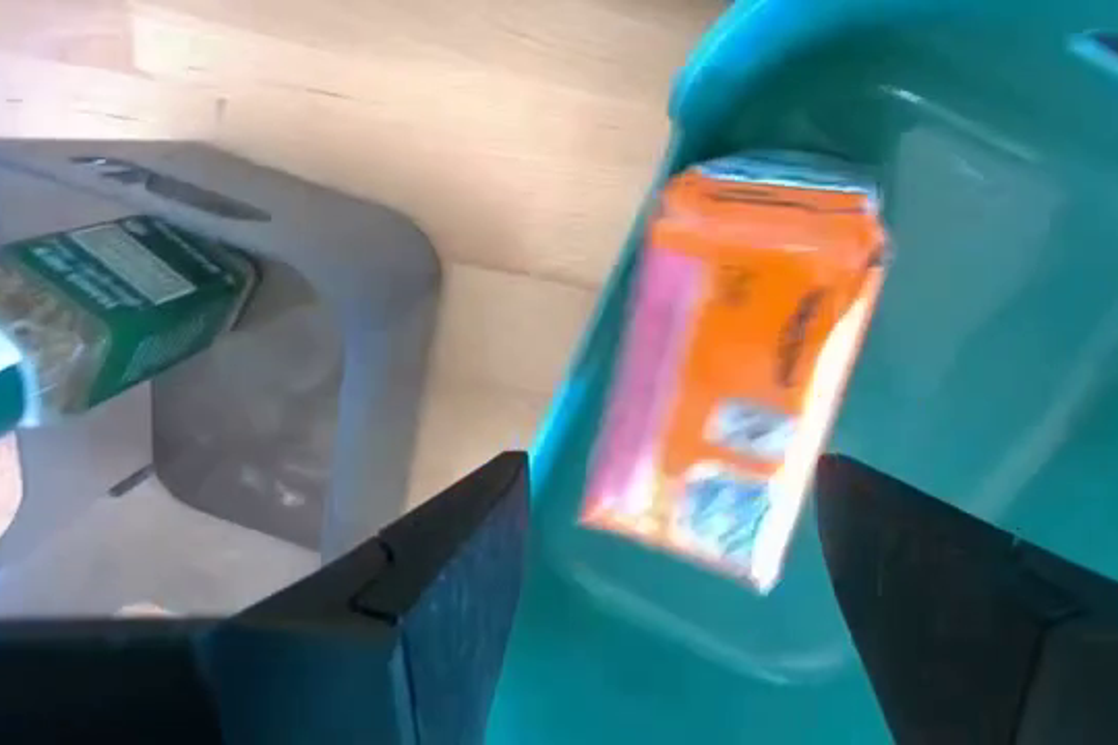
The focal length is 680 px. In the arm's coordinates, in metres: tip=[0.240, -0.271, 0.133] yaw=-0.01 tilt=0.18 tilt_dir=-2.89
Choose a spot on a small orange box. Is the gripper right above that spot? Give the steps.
Small orange box: at (733, 373)
Where the gripper would land: (687, 444)
Offset right in the image ≈ 0.007 m
Offset up in the image ≈ 0.014 m
Image right, in the arm's axes = (cos(yaw), sin(yaw)) = (cos(-0.01), sin(-0.01)) = (1.000, -0.010)
Image up, in the arm's axes = (-sin(yaw), cos(yaw)) = (0.010, 1.000)
Move = offset right * image right + offset up * image up = 0.007 * (1.000, -0.010) + 0.014 * (0.010, 1.000) = (0.007, 0.014) m
Target = tip + move = (0.240, -0.271) + (0.007, 0.014) = (0.247, -0.257) m
Length of the move = sqrt(0.007^2 + 0.014^2) = 0.016 m
Lined up (within 0.02 m)? 0.016 < 0.02, so yes
